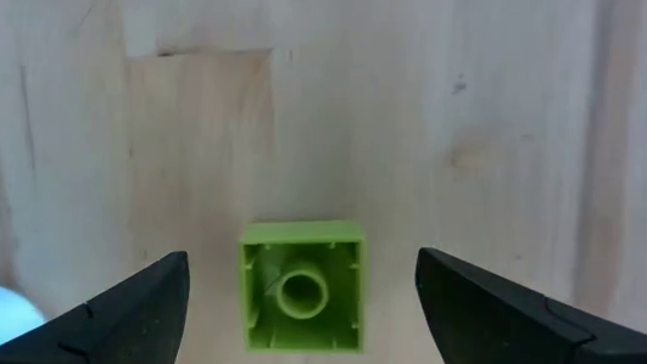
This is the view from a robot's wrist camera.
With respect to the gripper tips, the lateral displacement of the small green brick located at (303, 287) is 0.1 inches to the left.
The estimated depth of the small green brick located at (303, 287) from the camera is 4.3 inches.
